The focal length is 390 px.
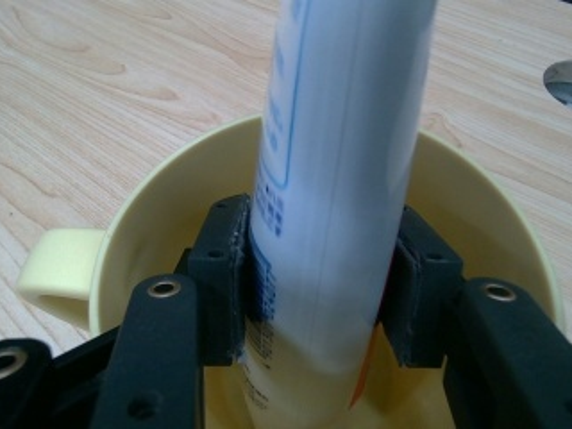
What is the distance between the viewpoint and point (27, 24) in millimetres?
297

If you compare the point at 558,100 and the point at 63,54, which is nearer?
the point at 558,100

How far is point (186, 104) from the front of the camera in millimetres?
244

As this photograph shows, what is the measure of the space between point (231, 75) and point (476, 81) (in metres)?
0.16

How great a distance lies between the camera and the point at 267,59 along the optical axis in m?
0.27

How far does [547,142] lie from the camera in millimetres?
219

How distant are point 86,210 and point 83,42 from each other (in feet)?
0.51

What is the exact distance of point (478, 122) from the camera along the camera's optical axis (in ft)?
0.75

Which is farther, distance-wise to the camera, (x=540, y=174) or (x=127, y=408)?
(x=540, y=174)

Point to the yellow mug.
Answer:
(478, 206)

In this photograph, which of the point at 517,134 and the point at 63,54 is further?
the point at 63,54

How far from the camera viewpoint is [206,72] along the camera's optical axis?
260mm

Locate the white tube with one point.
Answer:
(336,168)

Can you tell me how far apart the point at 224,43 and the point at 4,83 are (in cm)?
15.4

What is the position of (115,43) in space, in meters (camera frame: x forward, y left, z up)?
(0.280, 0.125, 0.125)

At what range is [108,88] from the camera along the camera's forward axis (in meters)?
0.25

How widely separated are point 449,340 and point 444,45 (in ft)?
0.82

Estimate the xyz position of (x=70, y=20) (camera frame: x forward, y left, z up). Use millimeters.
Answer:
(298, 169, 152)

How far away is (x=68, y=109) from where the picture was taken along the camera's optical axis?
24.5cm
